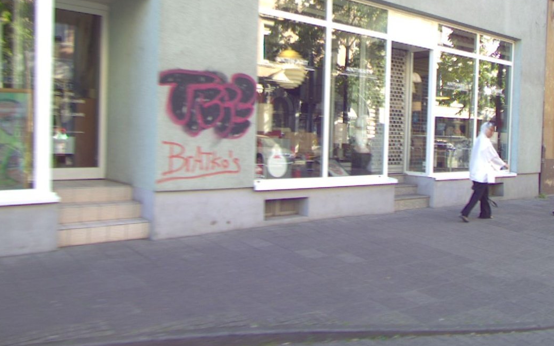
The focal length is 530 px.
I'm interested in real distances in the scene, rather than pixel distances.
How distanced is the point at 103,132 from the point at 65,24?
2666 mm

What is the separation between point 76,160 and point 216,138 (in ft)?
7.99

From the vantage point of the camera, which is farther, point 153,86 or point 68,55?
point 68,55

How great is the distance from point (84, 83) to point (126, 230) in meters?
3.00

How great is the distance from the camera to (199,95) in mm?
6244

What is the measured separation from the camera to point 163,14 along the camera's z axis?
234 inches

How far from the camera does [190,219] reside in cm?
638

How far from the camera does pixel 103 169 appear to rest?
7324mm

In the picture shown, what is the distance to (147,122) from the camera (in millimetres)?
6226

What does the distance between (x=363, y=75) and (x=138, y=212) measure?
447 centimetres

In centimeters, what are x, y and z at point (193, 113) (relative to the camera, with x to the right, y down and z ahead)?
(-98, -68, 623)

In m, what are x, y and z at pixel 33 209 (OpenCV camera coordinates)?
(-2.37, 0.34, 5.35)

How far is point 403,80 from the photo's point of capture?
953 centimetres

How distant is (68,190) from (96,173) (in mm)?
1120

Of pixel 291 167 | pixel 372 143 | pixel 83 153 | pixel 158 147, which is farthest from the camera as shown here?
pixel 372 143

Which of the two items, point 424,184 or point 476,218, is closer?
point 476,218

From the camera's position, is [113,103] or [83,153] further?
[83,153]

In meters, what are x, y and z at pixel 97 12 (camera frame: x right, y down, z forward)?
(-2.39, -2.07, 7.15)

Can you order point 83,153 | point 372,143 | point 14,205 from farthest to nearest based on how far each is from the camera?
point 372,143, point 83,153, point 14,205

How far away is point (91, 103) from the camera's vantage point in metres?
7.75

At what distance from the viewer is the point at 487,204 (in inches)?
336

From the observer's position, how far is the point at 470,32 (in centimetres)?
1061

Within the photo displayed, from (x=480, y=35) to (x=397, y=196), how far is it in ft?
14.6
